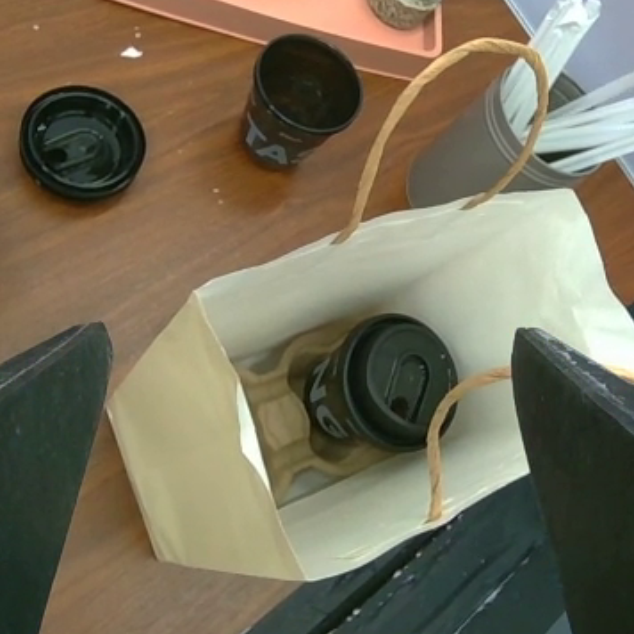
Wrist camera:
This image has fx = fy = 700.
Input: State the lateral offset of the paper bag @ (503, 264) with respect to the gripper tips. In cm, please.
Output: Right by 10.1 centimetres.
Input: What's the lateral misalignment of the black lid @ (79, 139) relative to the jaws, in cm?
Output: Left by 19.4 centimetres.
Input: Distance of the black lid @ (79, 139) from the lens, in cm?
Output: 53.0 centimetres.
